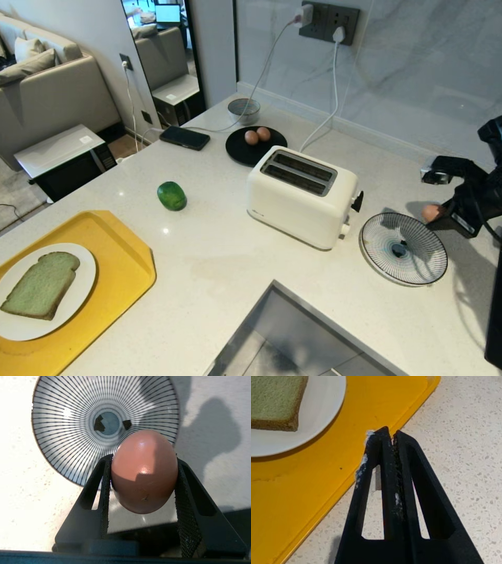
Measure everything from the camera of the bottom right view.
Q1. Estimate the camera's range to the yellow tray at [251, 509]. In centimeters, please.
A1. Approximately 34.3 centimeters.

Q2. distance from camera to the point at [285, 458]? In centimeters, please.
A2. The camera is 37.3 centimeters from the point at [285, 458].

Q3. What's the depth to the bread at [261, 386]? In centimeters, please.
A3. Looks like 38.6 centimeters.

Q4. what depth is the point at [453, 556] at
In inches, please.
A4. 3.2 inches, roughly.

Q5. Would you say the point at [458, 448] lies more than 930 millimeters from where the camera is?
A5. no

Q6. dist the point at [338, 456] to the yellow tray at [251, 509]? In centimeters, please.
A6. I get 11.1 centimeters.

